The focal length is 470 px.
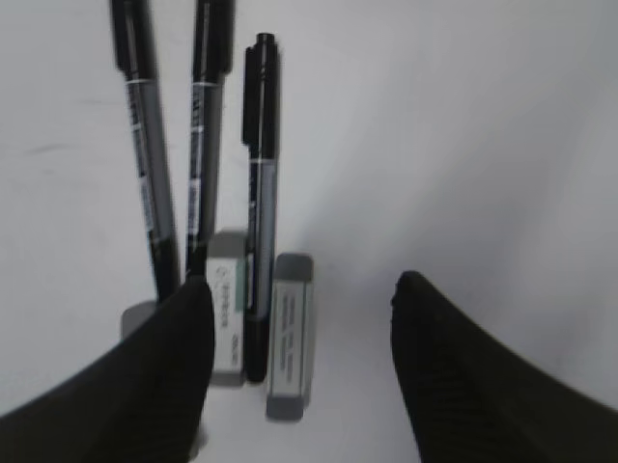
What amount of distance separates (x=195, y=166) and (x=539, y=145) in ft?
0.46

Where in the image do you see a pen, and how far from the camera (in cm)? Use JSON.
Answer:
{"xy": [259, 174], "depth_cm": 19.2}

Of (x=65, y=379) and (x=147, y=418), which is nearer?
(x=147, y=418)

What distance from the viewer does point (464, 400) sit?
7.5 centimetres

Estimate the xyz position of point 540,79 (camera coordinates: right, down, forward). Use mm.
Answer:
(93, -55, 195)

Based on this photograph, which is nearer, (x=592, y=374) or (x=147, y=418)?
(x=147, y=418)

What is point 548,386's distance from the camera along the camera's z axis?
0.239 ft

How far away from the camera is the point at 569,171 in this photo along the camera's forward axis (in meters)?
0.20

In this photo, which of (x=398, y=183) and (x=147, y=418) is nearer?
(x=147, y=418)

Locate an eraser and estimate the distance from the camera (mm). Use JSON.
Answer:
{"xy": [291, 333], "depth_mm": 189}

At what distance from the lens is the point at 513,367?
78 millimetres

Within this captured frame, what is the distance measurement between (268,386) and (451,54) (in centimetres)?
15.4

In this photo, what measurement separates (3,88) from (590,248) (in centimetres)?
25.1

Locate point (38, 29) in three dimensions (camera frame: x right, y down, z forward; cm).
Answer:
(-11.2, -7.6, 19.5)

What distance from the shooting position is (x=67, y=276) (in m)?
0.20

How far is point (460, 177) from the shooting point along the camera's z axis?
0.644 ft

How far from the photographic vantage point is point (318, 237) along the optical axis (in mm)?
198

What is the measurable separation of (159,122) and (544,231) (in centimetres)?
16.5

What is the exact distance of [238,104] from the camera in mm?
196
